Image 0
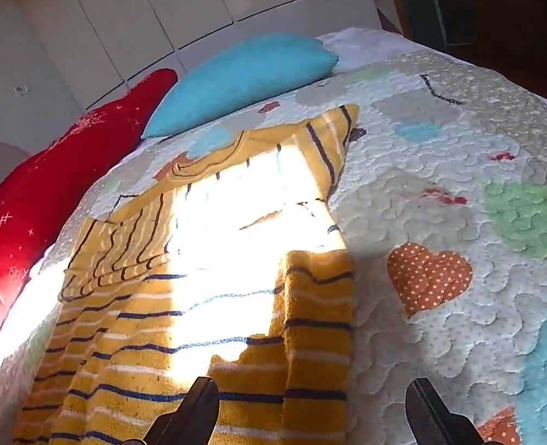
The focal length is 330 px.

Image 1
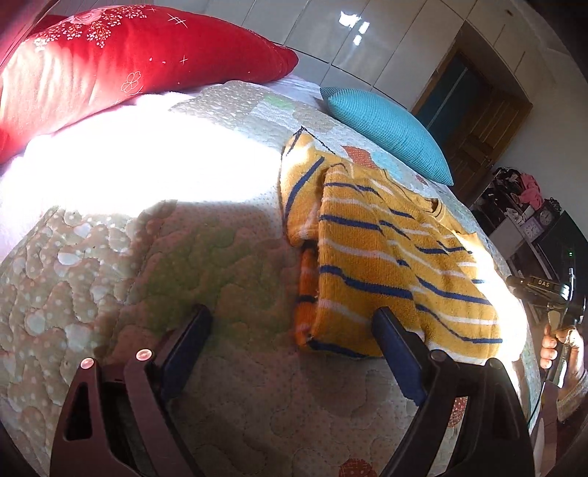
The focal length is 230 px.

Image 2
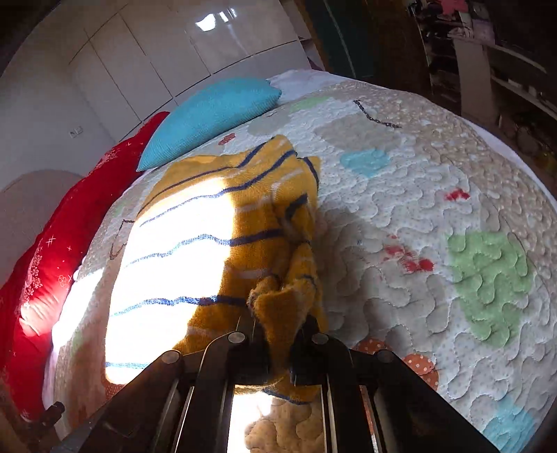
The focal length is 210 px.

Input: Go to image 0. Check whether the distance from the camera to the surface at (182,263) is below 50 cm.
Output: yes
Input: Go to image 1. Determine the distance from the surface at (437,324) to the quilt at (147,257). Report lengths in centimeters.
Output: 19.1 cm
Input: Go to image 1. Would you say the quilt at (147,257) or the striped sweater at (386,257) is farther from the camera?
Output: the striped sweater
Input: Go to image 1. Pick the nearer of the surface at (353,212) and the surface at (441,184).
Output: the surface at (353,212)
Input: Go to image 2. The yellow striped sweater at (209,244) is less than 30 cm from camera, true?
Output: yes
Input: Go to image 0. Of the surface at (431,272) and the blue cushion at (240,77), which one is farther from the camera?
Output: the blue cushion at (240,77)
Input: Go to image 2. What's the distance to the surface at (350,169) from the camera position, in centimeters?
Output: 20.9 cm
